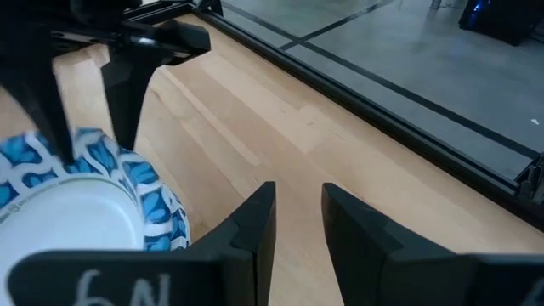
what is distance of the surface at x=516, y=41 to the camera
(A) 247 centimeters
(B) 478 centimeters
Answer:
(A)
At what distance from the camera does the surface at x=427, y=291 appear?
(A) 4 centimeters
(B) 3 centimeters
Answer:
(A)
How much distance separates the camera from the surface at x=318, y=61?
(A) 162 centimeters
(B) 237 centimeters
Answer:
(B)
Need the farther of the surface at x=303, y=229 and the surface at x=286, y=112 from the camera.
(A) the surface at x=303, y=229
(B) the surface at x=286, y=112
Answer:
(B)
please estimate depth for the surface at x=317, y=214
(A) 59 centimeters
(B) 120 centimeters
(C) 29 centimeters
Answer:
(C)
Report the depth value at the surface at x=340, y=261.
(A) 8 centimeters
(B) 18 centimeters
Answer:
(A)
